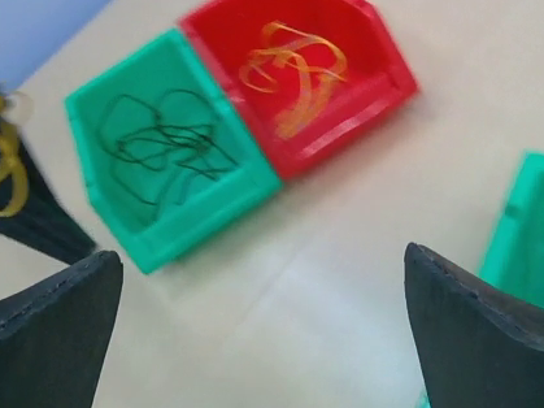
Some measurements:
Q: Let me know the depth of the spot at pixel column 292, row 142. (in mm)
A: Depth: 362 mm.
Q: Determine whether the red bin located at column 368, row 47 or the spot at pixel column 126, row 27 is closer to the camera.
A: That would be the red bin located at column 368, row 47.
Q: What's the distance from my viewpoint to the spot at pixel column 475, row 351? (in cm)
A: It's 9.5 cm away.
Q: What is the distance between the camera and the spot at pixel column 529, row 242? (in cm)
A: It's roughly 25.3 cm from the lens.
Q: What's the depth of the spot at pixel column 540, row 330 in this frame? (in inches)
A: 3.3 in from the camera.
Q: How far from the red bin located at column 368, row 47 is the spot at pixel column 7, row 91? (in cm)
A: Best guess: 54.7 cm.
